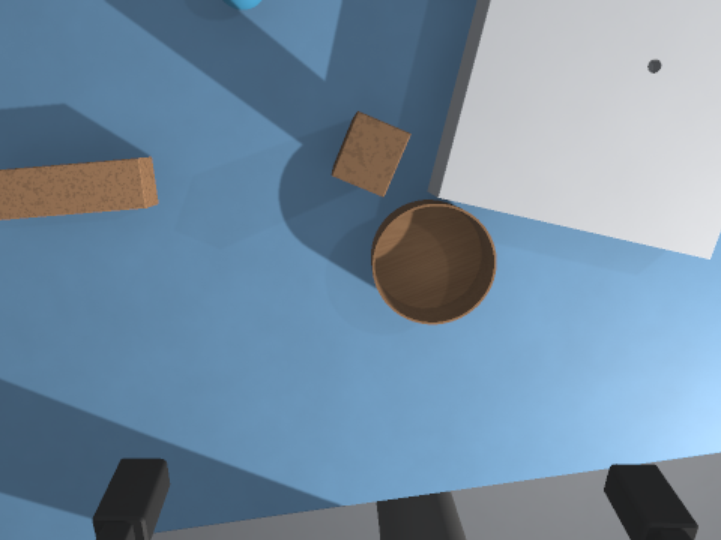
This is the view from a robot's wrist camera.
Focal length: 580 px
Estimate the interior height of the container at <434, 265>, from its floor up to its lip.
~4 centimeters

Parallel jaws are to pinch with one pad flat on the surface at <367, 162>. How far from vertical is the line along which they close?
~0 deg

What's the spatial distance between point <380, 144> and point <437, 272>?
~18 centimeters

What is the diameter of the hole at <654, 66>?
~1 centimeter

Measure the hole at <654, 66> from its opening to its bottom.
~1 centimeter

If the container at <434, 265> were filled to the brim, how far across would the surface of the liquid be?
~10 centimeters

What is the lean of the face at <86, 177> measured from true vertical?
~90 deg

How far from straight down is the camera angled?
~13 deg

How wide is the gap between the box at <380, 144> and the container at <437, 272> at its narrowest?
~3 centimeters

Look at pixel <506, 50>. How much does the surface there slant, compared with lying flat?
~0 deg

